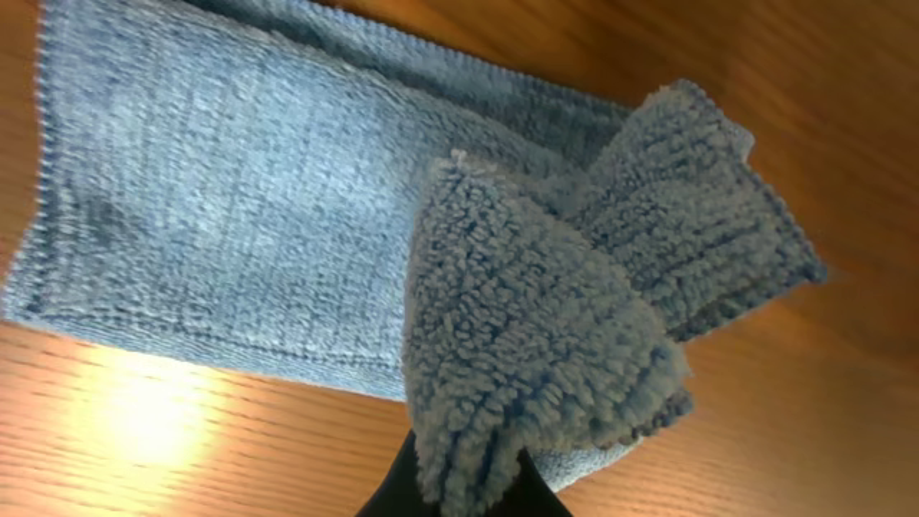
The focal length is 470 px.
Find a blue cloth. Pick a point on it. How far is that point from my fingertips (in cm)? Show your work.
Where the fingertips would meet: at (454, 427), depth: about 9.5 cm
Blue cloth: at (260, 122), depth: about 13.2 cm
Ahead = object depth - fingertip depth = 13.2 - 9.5 = 3.7 cm
Right of the fingertips: about -5.5 cm
Down from the fingertips: about -7.3 cm
Straight-line distance = sqrt(ahead^2 + right^2 + down^2) = sqrt(3.7^2 + (-5.5)^2 + (-7.3)^2) = 9.9 cm
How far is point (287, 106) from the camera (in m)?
0.132
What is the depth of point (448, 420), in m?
0.076
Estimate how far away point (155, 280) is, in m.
0.138
